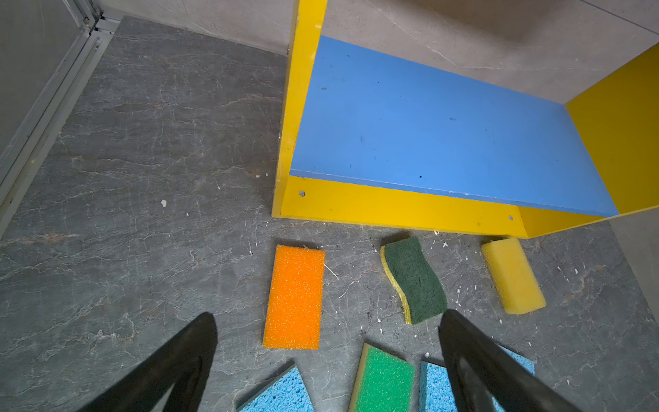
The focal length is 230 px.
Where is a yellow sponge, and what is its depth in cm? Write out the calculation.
Location: (516, 284)
Edges: (494, 283), (531, 268)
Size in pixels = √((531 - 494)² + (283 - 268)²) = 40 px
Physical size ≈ 6.9 cm
Depth = focal length · physical size / size in pixels = 230 · 6.9 / 40 = 39.7 cm
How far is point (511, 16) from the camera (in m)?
0.445
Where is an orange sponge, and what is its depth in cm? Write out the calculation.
Location: (296, 289)
Edges: (269, 295), (321, 302)
Size in pixels = √((321 - 269)² + (302 - 295)²) = 52 px
Physical size ≈ 6.7 cm
Depth = focal length · physical size / size in pixels = 230 · 6.7 / 52 = 29.6 cm
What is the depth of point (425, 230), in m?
0.411
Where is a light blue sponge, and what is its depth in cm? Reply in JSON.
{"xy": [436, 393], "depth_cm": 30.3}
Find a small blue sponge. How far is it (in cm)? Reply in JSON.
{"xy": [282, 397], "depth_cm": 26.3}
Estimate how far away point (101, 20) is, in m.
0.422
